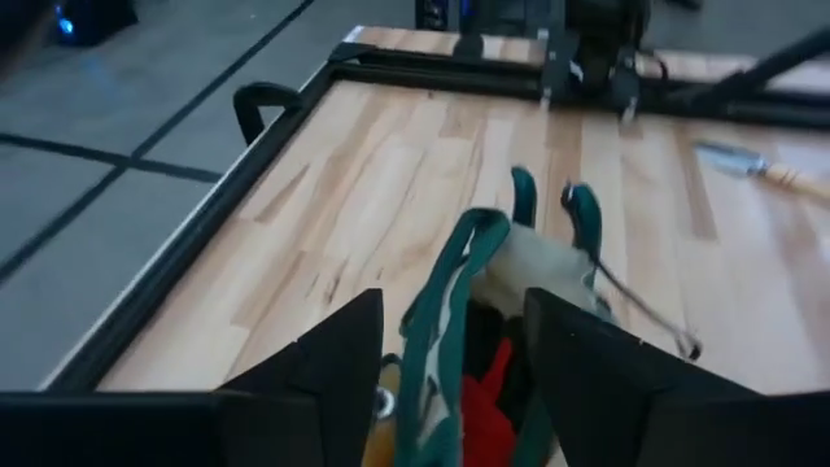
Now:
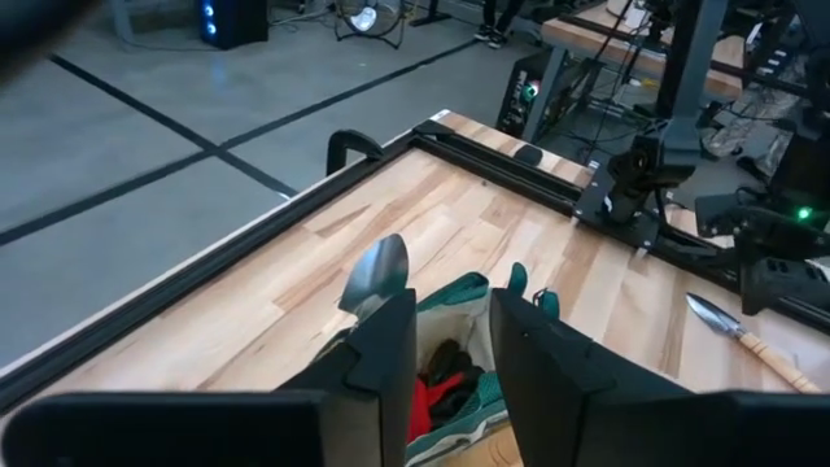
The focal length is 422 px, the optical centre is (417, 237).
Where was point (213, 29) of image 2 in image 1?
[69, 27]
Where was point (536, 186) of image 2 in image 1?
[489, 78]
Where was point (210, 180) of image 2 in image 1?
[135, 198]
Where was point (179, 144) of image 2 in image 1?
[85, 169]
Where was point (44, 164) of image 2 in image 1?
out of view
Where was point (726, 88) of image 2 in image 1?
out of view
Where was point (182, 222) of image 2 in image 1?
[125, 250]
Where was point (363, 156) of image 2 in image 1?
[281, 109]
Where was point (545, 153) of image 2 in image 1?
[485, 38]
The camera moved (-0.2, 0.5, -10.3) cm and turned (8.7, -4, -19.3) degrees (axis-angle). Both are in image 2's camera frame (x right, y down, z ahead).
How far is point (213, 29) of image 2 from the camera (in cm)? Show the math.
Match in image 1: (69, 27)
Lens distortion: small
With the camera's turn undone = (69, 27) rotated by (-8.7, 4, 19.3) degrees = (205, 24)
Shift in x = 205 − 213 = -8 px, too small to triangulate
Depth ≈ 307.1 cm
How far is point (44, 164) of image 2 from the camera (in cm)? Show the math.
Match in image 1: out of view, so can't triangulate
Depth ≈ 186.3 cm
